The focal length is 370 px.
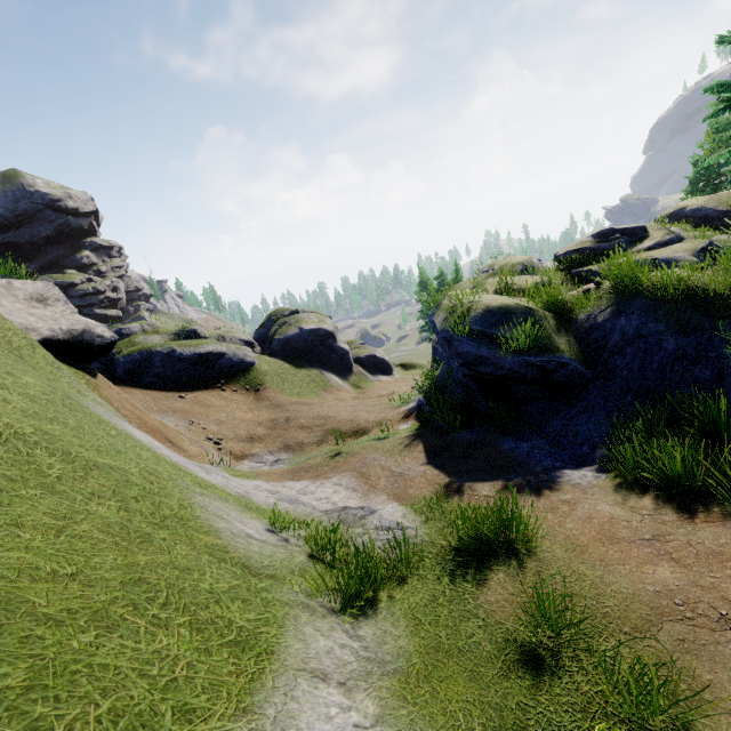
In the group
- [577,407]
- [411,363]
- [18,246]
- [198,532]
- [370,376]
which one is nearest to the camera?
[198,532]

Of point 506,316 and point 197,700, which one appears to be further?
point 506,316

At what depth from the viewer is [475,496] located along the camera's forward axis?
262 inches

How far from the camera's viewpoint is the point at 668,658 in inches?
140

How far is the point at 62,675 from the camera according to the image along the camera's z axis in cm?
199

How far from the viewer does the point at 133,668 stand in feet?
7.38

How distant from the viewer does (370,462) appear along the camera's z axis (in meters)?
9.30

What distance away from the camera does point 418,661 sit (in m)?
3.94

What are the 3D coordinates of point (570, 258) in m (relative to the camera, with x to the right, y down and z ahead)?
(9.63, -5.02, 17.17)

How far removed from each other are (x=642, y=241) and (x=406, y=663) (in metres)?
17.8

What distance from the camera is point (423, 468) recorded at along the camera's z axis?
8.28m

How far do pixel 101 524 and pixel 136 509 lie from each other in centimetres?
64

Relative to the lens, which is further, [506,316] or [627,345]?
[506,316]

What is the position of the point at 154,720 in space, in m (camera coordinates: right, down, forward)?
(-1.20, 2.02, 2.09)

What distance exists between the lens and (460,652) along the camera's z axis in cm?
404

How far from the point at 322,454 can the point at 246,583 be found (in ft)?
25.7

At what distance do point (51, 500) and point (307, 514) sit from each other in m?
4.84

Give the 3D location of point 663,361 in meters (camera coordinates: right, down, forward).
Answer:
(5.62, -0.08, 6.90)

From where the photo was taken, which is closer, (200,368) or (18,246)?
(200,368)

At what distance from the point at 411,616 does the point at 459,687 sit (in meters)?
1.01

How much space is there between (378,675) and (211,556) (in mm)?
2100

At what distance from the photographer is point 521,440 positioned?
8.48 metres

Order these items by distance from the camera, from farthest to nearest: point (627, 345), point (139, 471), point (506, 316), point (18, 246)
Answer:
point (18, 246) → point (506, 316) → point (627, 345) → point (139, 471)
